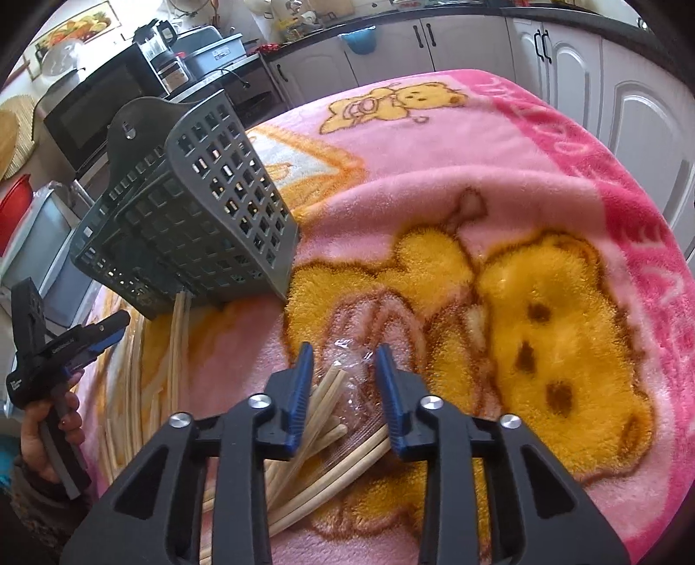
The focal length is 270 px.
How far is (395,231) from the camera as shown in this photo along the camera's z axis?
0.551 ft

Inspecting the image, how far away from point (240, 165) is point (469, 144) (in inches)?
7.59

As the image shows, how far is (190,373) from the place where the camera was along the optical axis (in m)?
0.16

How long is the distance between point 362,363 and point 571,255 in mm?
136

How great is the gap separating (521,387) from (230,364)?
16.4 centimetres

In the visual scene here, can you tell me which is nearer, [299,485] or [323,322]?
[299,485]

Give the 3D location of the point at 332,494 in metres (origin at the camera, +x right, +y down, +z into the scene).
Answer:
(-0.006, 0.093, 0.092)

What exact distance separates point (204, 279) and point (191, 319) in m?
0.06

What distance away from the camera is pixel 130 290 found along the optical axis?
183 millimetres

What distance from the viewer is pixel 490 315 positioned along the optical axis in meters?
0.12

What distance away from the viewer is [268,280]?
15.6 cm

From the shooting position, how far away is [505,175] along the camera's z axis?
143mm

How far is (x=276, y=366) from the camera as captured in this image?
0.472 feet

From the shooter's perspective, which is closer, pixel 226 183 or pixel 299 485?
pixel 299 485

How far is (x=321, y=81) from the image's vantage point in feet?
3.70

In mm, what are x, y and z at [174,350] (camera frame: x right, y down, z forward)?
(-120, 45, 156)

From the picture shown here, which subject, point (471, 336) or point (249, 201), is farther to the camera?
point (249, 201)
